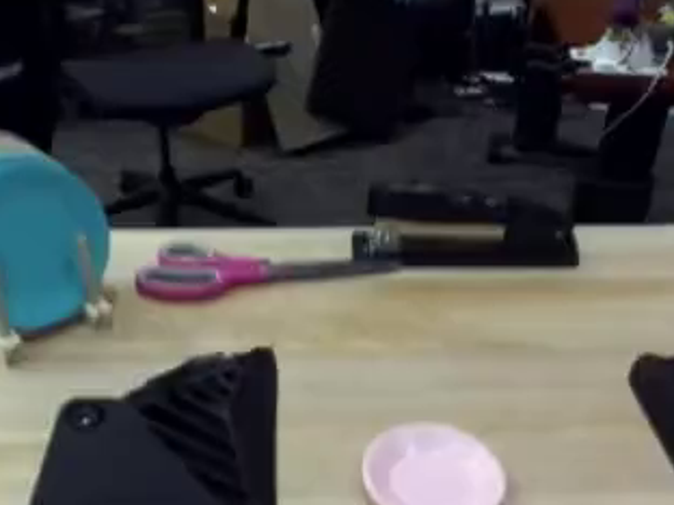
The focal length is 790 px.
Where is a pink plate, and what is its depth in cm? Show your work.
Position in the image: (430, 471)
Edge pixels: (364, 479), (504, 479)
Apparent span = 504 − 364 = 140 px
Real span ≈ 7.8 cm
Distance from the camera = focal length × real span / apparent span = 790 × 7.8 / 140 = 44.0 cm
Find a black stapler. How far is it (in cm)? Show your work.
Position in the image: (441, 225)
Edge pixels: (372, 225), (571, 225)
Apparent span = 571 − 372 = 199 px
Real span ≈ 16.2 cm
Distance from the camera = focal length × real span / apparent span = 790 × 16.2 / 199 = 64.3 cm
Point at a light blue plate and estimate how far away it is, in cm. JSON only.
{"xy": [18, 208], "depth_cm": 52.4}
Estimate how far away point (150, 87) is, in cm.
201.1
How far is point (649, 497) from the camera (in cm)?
44.1
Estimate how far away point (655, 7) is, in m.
1.477
